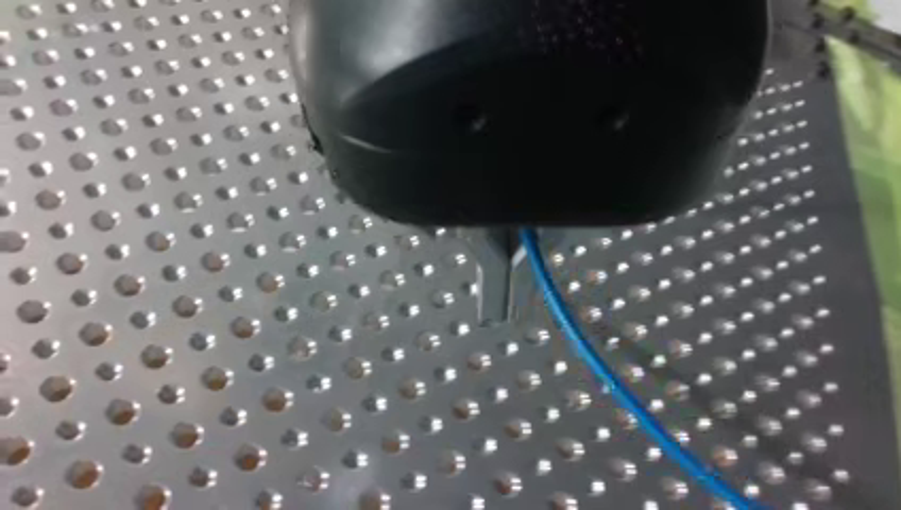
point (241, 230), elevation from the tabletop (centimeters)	0.0
